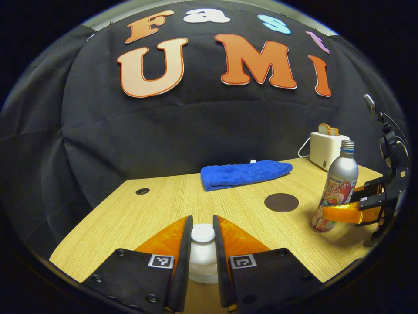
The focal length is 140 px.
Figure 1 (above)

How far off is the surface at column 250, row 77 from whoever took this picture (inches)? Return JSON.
{"answer_in": 18}

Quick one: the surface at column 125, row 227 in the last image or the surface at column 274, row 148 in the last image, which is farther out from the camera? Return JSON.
{"answer": "surface at column 274, row 148 in the last image"}

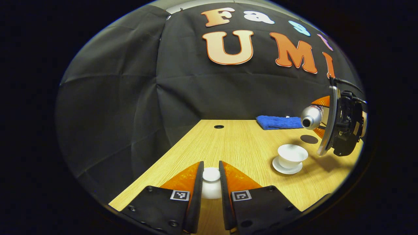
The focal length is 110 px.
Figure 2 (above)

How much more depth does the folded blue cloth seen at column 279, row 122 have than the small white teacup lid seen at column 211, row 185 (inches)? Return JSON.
{"answer_in": 15}

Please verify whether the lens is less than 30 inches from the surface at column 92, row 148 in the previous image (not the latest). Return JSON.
{"answer": true}

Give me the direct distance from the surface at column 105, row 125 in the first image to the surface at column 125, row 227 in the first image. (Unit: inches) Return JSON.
{"answer_in": 19}

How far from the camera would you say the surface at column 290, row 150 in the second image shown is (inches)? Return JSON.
{"answer_in": 7}

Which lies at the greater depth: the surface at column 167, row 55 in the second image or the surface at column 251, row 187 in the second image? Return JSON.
{"answer": "surface at column 167, row 55 in the second image"}

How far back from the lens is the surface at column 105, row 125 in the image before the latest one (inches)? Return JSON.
{"answer_in": 18}

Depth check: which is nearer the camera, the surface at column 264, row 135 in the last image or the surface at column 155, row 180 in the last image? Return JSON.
{"answer": "surface at column 155, row 180 in the last image"}

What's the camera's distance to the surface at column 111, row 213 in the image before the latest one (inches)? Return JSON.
{"answer_in": 12}

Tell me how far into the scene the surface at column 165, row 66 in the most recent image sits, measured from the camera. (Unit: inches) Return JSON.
{"answer_in": 22}

